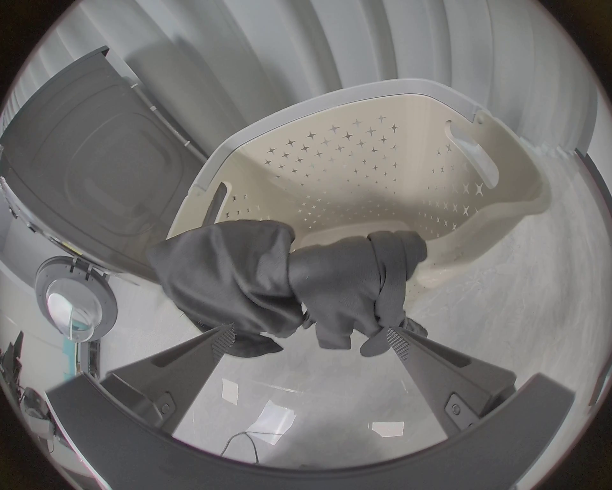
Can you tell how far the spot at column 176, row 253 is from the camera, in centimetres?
About 12.1 centimetres from the camera.

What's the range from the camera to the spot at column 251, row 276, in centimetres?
About 12.1 centimetres.

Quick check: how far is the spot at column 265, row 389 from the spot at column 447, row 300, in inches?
The distance is about 20.3 inches.

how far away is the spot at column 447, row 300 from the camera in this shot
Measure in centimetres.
30.1 centimetres.

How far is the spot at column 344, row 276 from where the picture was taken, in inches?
I'd say 4.2 inches.

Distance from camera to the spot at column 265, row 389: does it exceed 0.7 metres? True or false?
false

